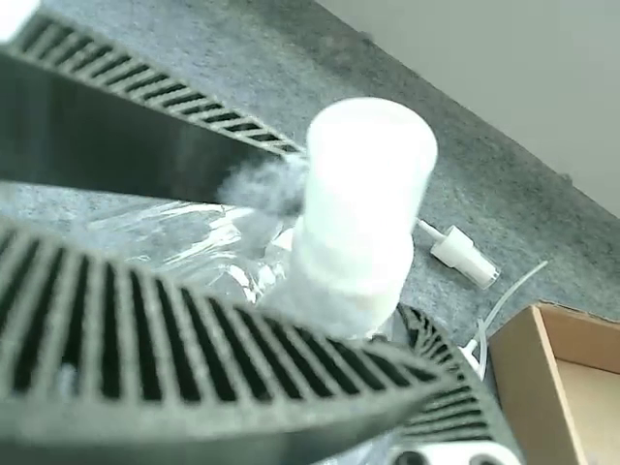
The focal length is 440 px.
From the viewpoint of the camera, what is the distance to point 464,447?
7.3 cm

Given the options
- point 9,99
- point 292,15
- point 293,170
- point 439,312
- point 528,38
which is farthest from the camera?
point 292,15

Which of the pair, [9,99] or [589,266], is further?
[589,266]

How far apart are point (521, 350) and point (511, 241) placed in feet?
0.41

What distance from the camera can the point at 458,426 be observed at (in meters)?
0.08

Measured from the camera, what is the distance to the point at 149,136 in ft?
0.26

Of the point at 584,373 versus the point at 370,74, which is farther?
the point at 370,74

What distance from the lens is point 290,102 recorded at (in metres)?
0.35

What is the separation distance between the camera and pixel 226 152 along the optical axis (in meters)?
0.09

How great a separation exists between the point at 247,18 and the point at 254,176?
1.241 ft

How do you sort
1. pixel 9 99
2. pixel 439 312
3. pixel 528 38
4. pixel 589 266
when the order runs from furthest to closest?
pixel 528 38 → pixel 589 266 → pixel 439 312 → pixel 9 99

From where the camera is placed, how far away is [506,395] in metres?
0.23

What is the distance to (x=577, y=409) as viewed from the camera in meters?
0.25

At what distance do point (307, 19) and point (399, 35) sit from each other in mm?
97

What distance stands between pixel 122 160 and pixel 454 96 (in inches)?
16.75

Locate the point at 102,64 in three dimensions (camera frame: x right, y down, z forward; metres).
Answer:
(-0.038, -0.030, 0.077)

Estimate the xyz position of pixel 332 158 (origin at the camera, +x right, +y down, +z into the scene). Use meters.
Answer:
(0.002, -0.011, 0.063)

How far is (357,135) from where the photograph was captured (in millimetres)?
64

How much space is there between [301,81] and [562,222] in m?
0.25

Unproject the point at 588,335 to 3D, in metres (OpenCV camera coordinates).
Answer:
(0.152, 0.058, 0.250)

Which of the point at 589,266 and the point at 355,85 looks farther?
the point at 355,85

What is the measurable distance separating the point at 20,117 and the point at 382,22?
1.480 ft

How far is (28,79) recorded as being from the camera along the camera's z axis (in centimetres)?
6.8
